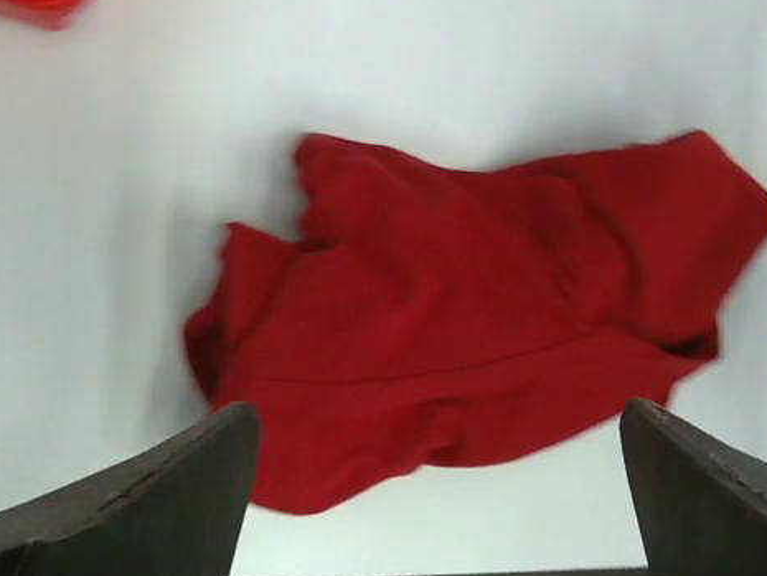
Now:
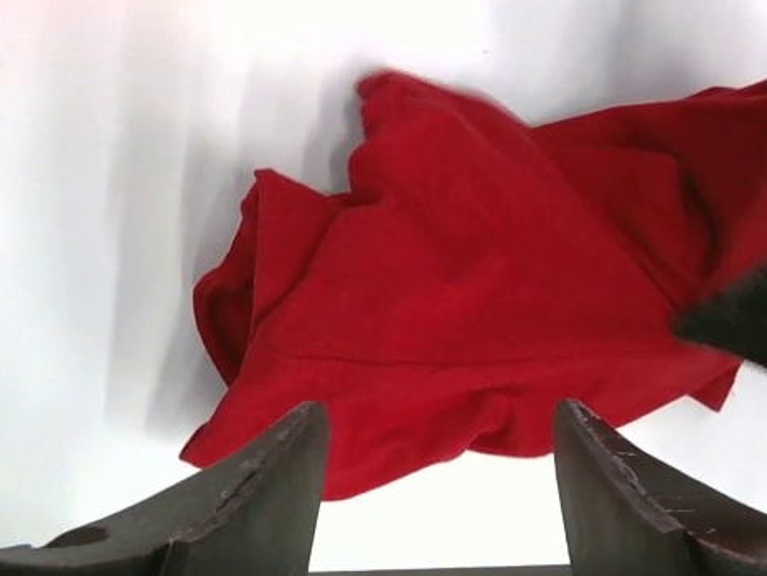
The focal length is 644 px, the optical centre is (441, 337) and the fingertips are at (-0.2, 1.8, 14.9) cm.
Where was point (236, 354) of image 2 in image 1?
[217, 381]
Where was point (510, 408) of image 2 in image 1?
[461, 423]
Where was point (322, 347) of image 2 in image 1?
[293, 374]
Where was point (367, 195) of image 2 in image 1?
[323, 242]
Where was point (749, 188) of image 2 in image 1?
[661, 227]
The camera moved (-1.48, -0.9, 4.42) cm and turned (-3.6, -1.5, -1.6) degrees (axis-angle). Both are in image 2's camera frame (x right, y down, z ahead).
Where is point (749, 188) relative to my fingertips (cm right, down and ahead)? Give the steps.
Match in image 1: (661, 227)
Lens distortion: small
Corrected for the turn = (661, 227) rotated by (3.6, 1.5, 1.6) degrees = (687, 190)
Shift in x = 687 − 749 = -62 px
Pixels from centre = 687 − 441 = 246 px
Depth = (focal length × move right − pixels from centre × move ahead) ÷ shift = (644 × (-1.48) − 246 × 4.42) ÷ (-62) = (-953.12 − 1087.32) ÷ (-62) = -2040.44 ÷ (-62) = 32.9 cm
Right of the camera ≈ 16.0 cm
Down from the camera ≈ -7.6 cm
From the fingertips = (right, down, depth) − fingertips = (16.0, -7.6, 32.9) − (-0.2, 1.8, 14.9) = (16.2, -9.4, 18.0) cm
If I closed now, would that point be between the fingertips? no
